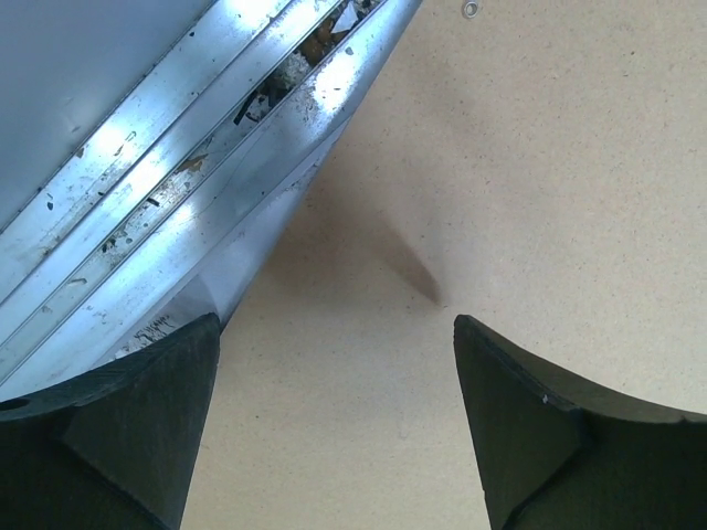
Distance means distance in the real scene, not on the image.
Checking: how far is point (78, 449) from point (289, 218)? My estimate is 8.5 centimetres.
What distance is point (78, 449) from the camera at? Roughly 7.3 centimetres from the viewpoint.
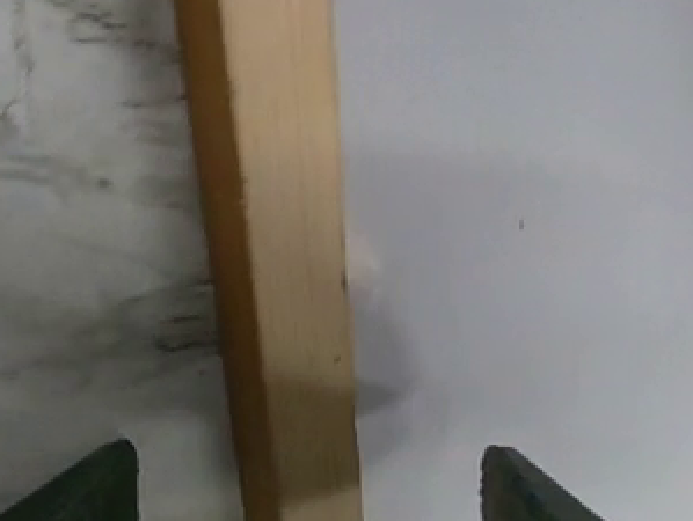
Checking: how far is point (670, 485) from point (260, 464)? My estimate is 12.4 centimetres.
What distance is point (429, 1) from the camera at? Roughly 14.6 centimetres from the viewpoint.
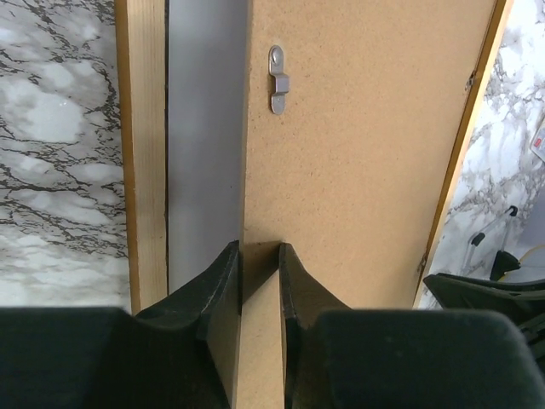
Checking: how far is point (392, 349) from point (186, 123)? My estimate is 16.9 centimetres.
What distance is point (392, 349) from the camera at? Roughly 3.2 centimetres from the viewpoint.
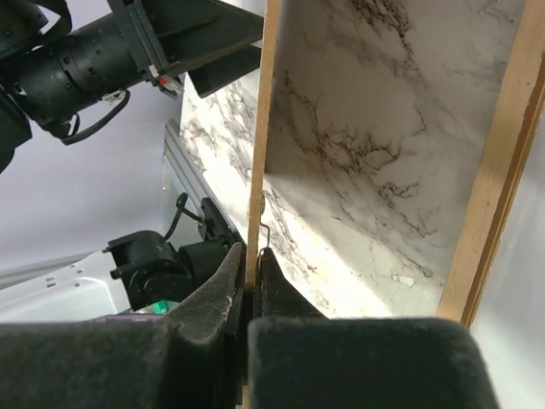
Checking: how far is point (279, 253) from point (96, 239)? My estimate is 50.4 centimetres.
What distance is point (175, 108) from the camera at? Roughly 66.2 centimetres from the viewpoint.
